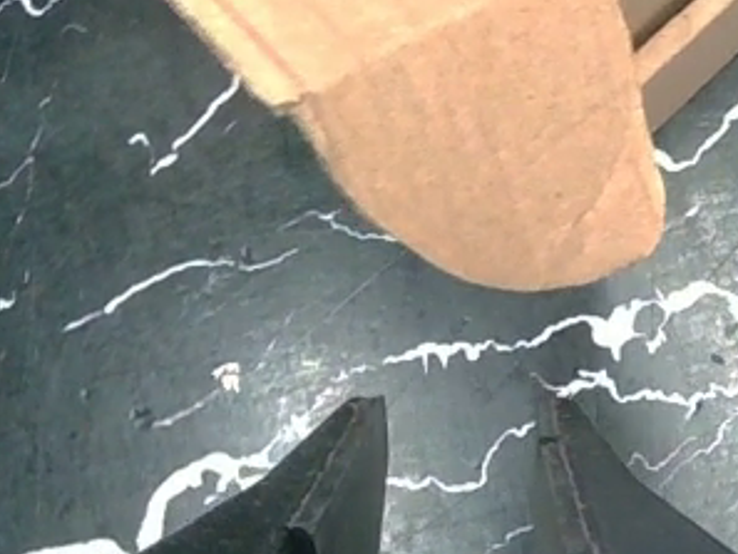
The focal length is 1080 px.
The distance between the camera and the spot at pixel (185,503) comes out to 0.233m.
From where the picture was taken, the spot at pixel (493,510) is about 0.217m away.
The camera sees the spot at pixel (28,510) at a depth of 0.241m.
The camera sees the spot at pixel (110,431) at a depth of 0.239m.
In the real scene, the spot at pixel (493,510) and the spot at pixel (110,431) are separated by 0.084m, point to point.
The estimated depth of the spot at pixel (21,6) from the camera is 0.258m.
